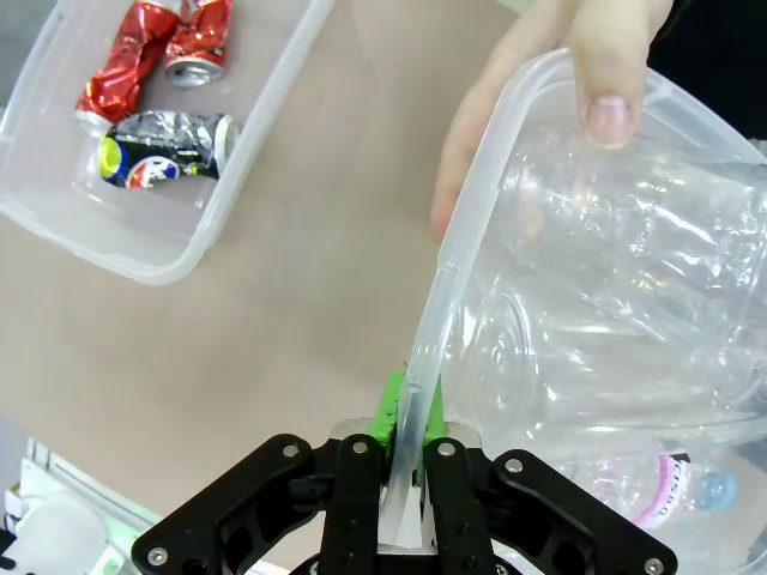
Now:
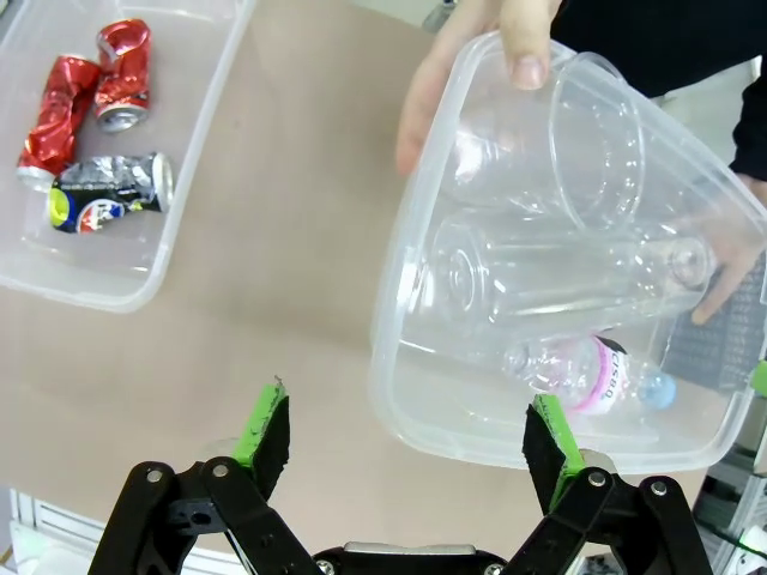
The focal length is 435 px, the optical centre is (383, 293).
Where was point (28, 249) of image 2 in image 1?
[76, 197]
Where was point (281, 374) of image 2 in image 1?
[321, 379]
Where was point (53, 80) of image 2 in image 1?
[126, 25]
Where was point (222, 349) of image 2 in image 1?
[262, 340]
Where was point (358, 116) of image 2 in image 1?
[456, 110]
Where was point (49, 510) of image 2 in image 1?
[62, 457]
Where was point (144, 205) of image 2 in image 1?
[200, 170]
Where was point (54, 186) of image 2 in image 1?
[108, 135]
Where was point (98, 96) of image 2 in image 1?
[170, 47]
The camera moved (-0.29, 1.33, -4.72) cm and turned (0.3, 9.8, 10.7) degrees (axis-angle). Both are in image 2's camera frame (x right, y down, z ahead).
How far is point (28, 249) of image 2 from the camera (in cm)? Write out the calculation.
Match in image 1: (76, 197)
Lens distortion: too large to triangulate
Depth ≈ 31.6 cm
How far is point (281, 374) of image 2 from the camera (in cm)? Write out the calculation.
Match in image 1: (321, 379)
Lens distortion: small
With the camera's turn undone = (321, 379) rotated by (-0.3, -9.8, -10.7) degrees = (261, 402)
Shift in y = 402 - 374 = 28 px
Pixels from centre = 402 - 293 = 109 px
Depth = (focal length × move down - pixels from centre × move ahead) / shift = (435 × 1.33 - 109 × (-4.72)) / 28 = (578.55 - (-514.48)) / 28 = 1093.03 / 28 = 39.0 cm
